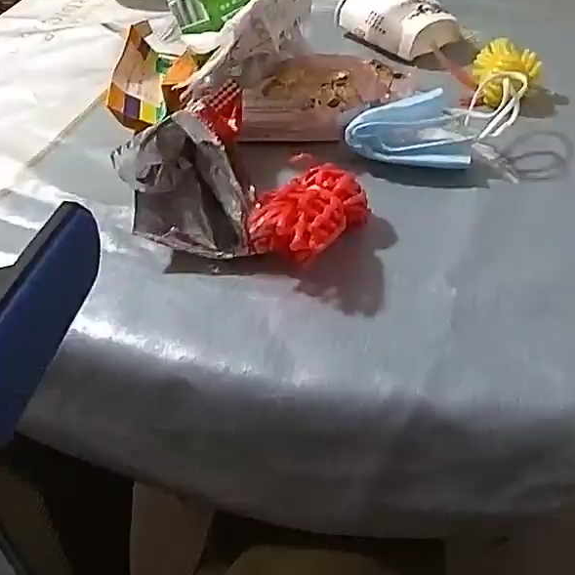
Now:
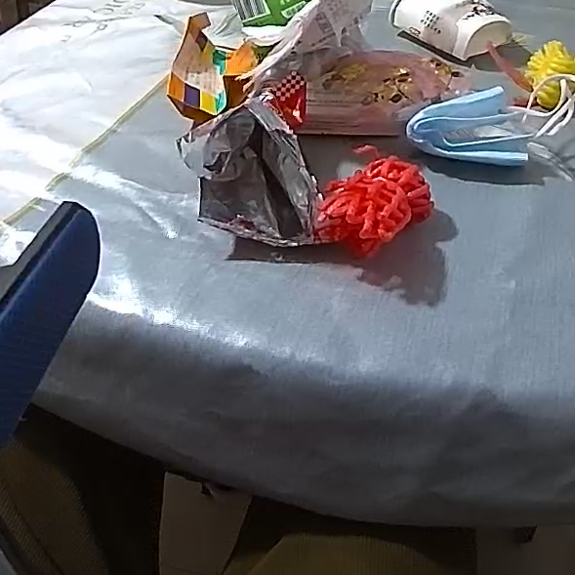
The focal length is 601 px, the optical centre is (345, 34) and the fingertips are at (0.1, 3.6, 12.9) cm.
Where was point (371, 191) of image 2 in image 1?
[303, 202]
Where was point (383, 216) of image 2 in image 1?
[314, 227]
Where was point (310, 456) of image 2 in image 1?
[257, 469]
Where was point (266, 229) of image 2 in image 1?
[201, 241]
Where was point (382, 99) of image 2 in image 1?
[319, 104]
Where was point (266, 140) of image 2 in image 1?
[196, 151]
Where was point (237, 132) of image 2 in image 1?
[168, 144]
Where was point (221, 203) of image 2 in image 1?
[155, 216]
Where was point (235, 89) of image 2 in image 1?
[172, 98]
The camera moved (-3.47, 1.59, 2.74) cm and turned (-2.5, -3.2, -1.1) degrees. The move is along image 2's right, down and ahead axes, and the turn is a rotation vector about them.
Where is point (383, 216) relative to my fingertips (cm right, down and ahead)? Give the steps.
Same point in image 1: (314, 227)
Lens distortion: too large to triangulate
Estimated depth ≈ 26.4 cm
Right of the camera ≈ 1.7 cm
Down from the camera ≈ 8.3 cm
Offset = (right, down, depth) - fingertips = (1.7, 8.3, 26.4) - (0.1, 3.6, 12.9) = (1.6, 4.7, 13.5) cm
If I closed now, would that point be between the fingertips? no
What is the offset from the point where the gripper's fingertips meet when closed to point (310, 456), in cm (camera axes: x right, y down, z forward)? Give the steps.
Same point in image 1: (257, 469)
Lens distortion: too large to triangulate
Estimated depth ≈ 21.0 cm
Right of the camera ≈ -1.5 cm
Down from the camera ≈ 18.1 cm
Offset = (right, down, depth) - fingertips = (-1.5, 18.1, 21.0) - (0.1, 3.6, 12.9) = (-1.6, 14.5, 8.1) cm
If I closed now, would that point be between the fingertips? no
